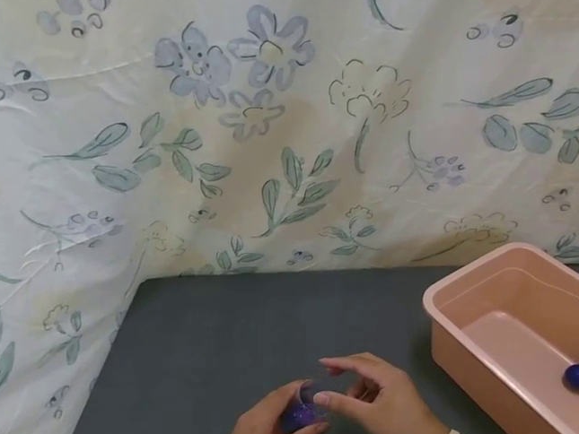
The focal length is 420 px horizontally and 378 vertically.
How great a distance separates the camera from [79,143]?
1.857 ft

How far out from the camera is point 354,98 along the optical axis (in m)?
0.56

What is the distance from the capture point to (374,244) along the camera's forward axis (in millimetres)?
795

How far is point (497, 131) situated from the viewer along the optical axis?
592 mm

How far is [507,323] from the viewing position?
0.70m

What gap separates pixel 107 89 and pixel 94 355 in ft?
1.64

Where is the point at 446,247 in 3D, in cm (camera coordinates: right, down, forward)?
(29.8, 6.4, 77.2)

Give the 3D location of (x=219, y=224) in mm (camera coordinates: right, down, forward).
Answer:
(-125, 17, 786)

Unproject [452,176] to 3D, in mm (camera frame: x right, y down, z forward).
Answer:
(260, -72, 657)

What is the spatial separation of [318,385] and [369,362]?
8.4cm

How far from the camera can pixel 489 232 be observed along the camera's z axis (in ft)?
2.43

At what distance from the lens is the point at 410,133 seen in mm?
609

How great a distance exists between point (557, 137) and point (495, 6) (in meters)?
0.23

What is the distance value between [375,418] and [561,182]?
0.52m

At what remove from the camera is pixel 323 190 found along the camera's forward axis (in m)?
0.69

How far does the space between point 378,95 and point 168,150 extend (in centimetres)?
32.7

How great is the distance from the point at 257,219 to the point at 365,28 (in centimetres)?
38.0

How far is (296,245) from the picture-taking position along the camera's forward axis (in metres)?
0.82
